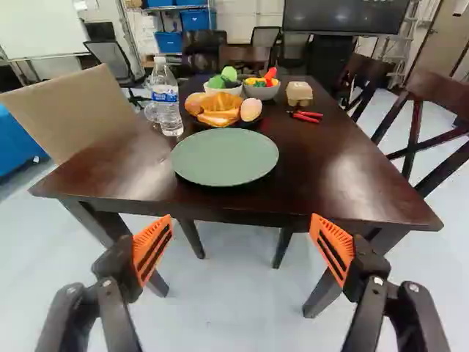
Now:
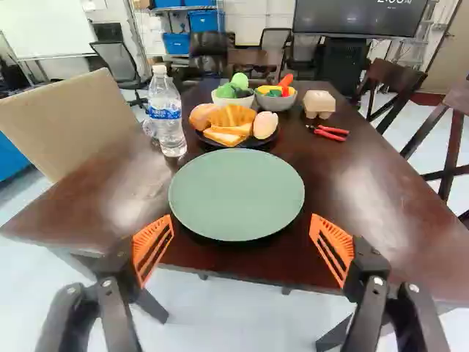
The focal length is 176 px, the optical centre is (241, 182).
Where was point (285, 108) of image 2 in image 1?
[269, 96]
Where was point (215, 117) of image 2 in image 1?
[207, 104]
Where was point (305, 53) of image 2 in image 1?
[295, 50]
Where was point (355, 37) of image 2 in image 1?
[342, 35]
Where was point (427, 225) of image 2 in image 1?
[374, 177]
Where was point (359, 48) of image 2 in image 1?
[346, 45]
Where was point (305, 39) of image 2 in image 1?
[294, 37]
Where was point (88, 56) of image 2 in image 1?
[80, 55]
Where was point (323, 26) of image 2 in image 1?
[311, 24]
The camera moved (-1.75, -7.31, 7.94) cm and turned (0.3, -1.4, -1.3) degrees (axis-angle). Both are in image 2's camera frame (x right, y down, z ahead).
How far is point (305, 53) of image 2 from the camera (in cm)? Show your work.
Match in image 1: (295, 50)
Lens distortion: small
Without the rotation = (295, 50) rotated by (-0.3, 1.4, 1.3) degrees = (303, 52)
Disparity in x = 303 - 305 = -2 px, too small to triangulate
Depth ~ 310.5 cm
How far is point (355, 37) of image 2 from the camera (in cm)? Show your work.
Match in image 1: (342, 35)
Lens distortion: small
Without the rotation = (342, 35) rotated by (-0.3, 1.4, 1.3) degrees = (351, 37)
Disparity in x = 351 - 355 = -4 px, too small to triangulate
Depth ~ 246.9 cm
